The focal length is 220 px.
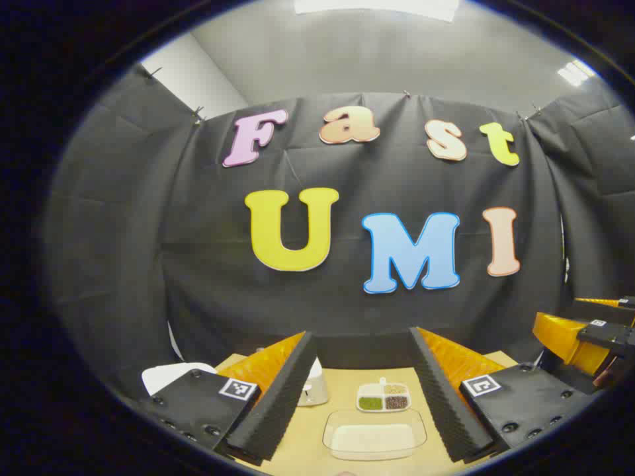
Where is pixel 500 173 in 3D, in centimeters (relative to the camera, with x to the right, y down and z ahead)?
(78.6, -34.4, 63.0)

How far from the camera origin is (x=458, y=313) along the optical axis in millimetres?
654

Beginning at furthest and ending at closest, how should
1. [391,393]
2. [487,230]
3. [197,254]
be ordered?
[197,254], [487,230], [391,393]

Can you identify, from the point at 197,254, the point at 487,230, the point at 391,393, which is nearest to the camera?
the point at 391,393

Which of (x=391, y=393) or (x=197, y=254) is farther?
(x=197, y=254)

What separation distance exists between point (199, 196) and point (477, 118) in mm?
1428

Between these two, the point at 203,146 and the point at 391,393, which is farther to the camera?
the point at 203,146

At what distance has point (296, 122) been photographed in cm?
83.1

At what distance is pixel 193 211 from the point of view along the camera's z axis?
2.869ft

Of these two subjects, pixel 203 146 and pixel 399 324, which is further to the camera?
pixel 203 146

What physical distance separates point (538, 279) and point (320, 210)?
3.543 ft

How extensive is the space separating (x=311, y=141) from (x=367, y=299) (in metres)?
0.754

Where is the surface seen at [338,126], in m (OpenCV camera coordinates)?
(0.069, -0.545, 0.792)

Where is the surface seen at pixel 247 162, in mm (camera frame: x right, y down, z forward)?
(-325, -371, 850)

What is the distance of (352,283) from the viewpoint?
29.21 inches

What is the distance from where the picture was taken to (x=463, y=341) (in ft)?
2.092

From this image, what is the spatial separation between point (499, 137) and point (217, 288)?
5.068 ft

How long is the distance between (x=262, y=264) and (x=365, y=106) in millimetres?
898

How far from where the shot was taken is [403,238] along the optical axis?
71.9 centimetres

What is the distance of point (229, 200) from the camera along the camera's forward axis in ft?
2.774

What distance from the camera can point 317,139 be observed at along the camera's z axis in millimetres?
804

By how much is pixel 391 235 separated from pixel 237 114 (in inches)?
41.44

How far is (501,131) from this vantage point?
0.619 metres
